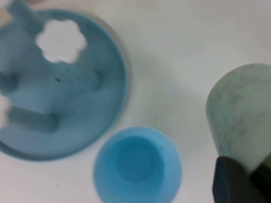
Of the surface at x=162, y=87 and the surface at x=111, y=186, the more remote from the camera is the surface at x=162, y=87.
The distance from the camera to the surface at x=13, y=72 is 32.6 cm.
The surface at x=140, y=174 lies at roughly 30.4 cm from the camera.
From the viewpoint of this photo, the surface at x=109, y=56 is 33.5 cm away.
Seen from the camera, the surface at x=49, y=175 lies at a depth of 30.7 cm.
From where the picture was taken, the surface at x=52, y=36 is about 18.4 cm away.
